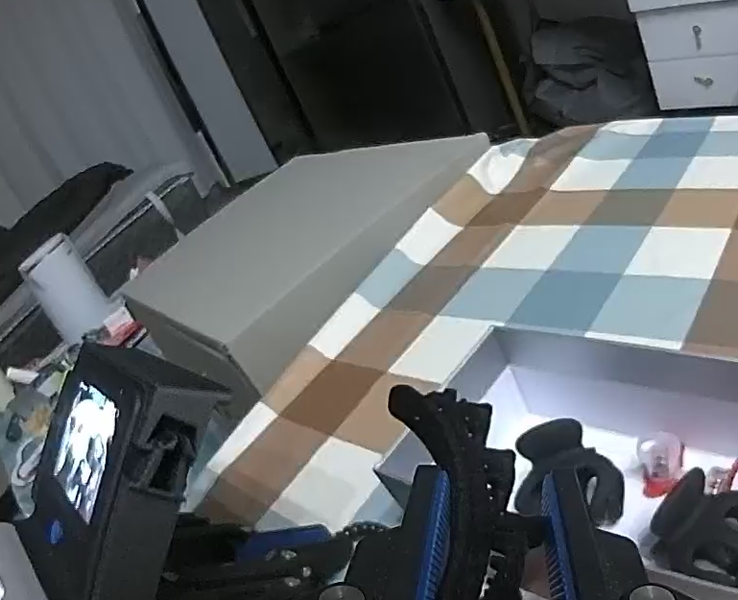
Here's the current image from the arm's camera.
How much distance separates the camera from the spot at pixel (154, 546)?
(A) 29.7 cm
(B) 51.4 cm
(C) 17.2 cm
(C)
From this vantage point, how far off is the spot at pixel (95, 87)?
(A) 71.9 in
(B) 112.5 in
(B)
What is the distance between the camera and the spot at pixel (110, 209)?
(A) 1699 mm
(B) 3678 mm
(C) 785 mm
(A)
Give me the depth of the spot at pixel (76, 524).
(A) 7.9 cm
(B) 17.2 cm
(B)
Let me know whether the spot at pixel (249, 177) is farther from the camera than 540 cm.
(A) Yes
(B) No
(B)
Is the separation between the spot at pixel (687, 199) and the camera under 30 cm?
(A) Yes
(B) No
(B)
